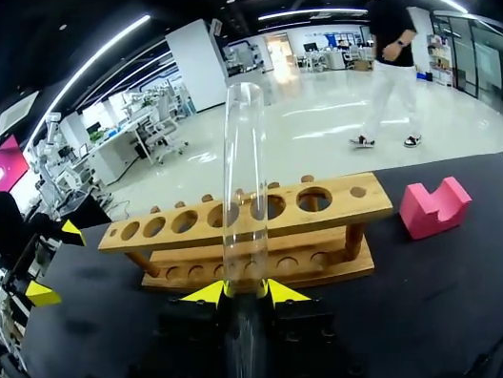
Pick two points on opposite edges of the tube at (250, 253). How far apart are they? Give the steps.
Real size ≈ 2.3 cm
Endpoints: (223, 253), (267, 253)
Size in the image = 267 − 223 = 44 px
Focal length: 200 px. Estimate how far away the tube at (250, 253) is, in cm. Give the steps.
Depth = focal length × real size / size in the image = 200 × 2.3 / 44 = 10.5 cm
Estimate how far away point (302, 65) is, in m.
4.726
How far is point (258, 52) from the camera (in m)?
4.610
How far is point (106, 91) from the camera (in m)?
4.399
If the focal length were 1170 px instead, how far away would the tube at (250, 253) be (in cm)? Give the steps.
Depth = focal length × real size / size in the image = 1170 × 2.3 / 44 = 61.2 cm
